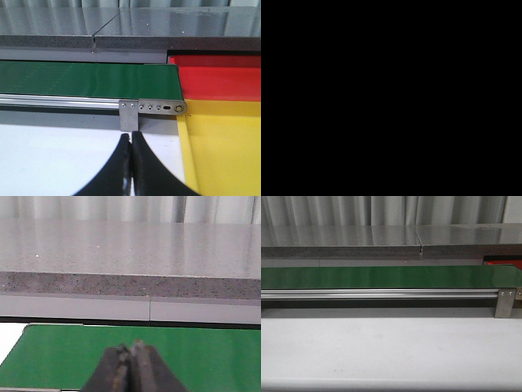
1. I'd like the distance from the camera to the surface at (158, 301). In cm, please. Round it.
67
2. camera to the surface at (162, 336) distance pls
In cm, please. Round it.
49
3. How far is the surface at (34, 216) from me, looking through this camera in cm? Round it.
126
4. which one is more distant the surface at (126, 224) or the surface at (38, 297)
surface at (126, 224)
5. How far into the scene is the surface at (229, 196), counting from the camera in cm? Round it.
122
